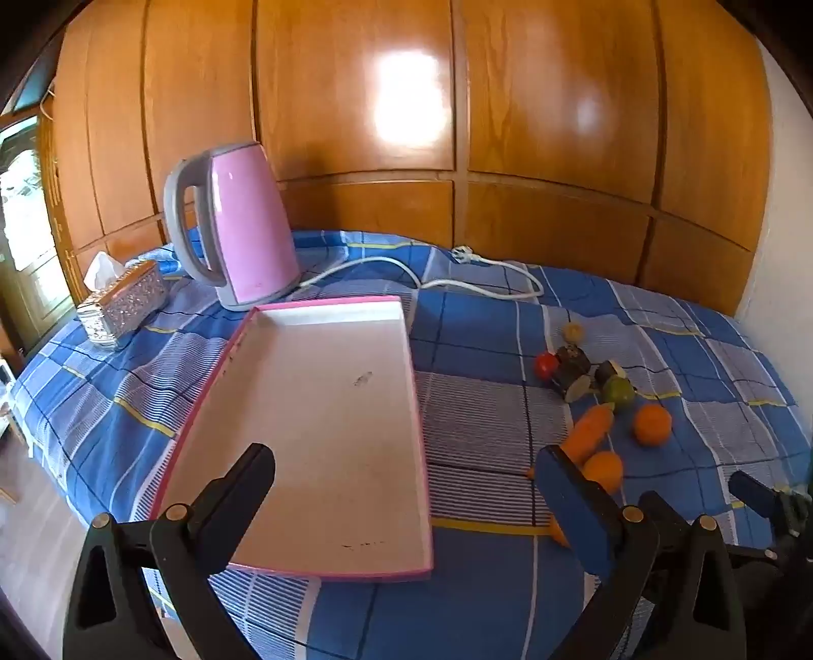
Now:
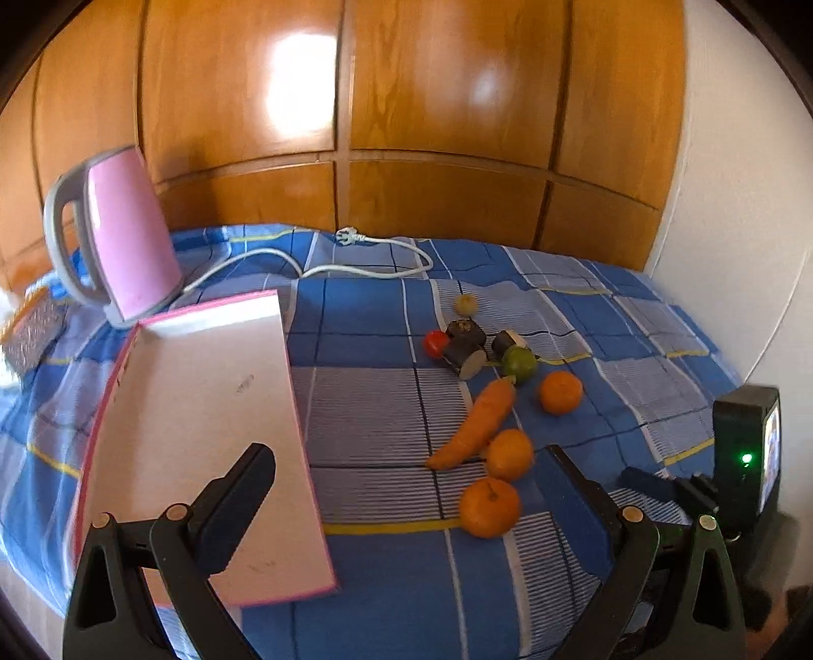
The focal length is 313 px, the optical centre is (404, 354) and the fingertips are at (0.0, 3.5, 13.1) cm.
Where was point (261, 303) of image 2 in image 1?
[383, 307]
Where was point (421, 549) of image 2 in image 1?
[511, 550]
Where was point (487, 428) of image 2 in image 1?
[584, 449]
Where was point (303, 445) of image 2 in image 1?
[419, 442]
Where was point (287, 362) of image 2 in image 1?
[409, 364]
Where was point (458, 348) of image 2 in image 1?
[566, 372]
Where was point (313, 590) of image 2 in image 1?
[403, 572]
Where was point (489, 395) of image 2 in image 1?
[589, 419]
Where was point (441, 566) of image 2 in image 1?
[525, 568]
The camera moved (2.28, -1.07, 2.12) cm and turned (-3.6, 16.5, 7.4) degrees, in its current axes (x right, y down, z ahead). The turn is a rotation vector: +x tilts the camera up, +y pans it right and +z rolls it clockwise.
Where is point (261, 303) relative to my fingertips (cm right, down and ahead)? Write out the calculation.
Match in image 1: (383, 307)
Lens distortion: too large to triangulate
Estimated depth ~ 31.4 cm
Right of the camera ~ -15.6 cm
Down from the camera ~ -5.5 cm
From the fingertips = (right, down, depth) - fingertips = (-15.6, -5.5, 31.4) - (0.0, 3.5, 13.1) = (-15.6, -9.0, 18.3) cm
Between the fingers? no
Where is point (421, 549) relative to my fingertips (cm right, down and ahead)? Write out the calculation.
Match in image 1: (511, 550)
Lens distortion: too large to triangulate
Estimated depth ~ 16.4 cm
Right of the camera ~ 1.1 cm
Down from the camera ~ 11.9 cm
From the fingertips = (right, down, depth) - fingertips = (1.1, 11.9, 16.4) - (0.0, 3.5, 13.1) = (1.1, 8.4, 3.3) cm
Between the fingers? no
